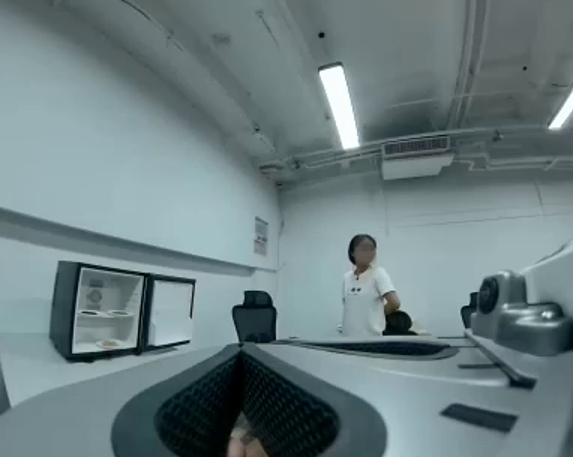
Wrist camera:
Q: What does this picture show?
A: A wide-angle view of a white-walled room shows a person standing near office chairs, a small open fridge-like cabinet on the left, and part of a gripper in the foreground.
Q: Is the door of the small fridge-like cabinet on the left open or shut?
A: The door of the cabinet is open.
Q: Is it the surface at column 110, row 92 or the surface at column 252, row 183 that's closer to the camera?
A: The surface at column 110, row 92
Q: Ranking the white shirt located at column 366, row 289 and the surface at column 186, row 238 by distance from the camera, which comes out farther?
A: The surface at column 186, row 238
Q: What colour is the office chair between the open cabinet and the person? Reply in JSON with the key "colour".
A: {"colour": "black"}
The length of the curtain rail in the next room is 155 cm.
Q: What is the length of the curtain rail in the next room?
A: 155 cm
